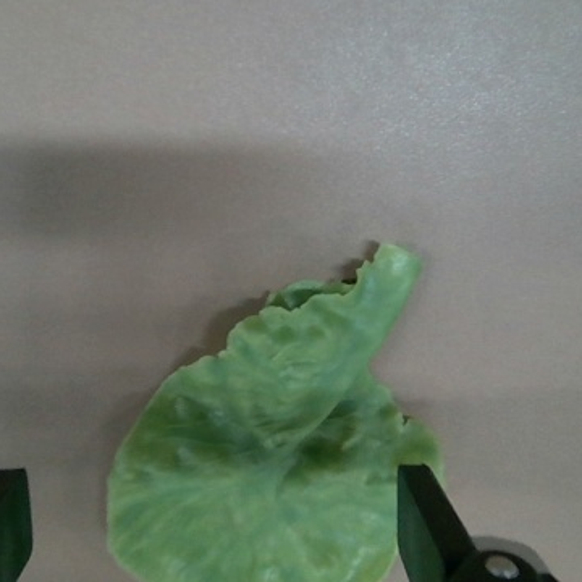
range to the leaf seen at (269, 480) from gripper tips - 2 inches
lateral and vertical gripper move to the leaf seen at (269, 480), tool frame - right: 1 inch / down: 1 inch
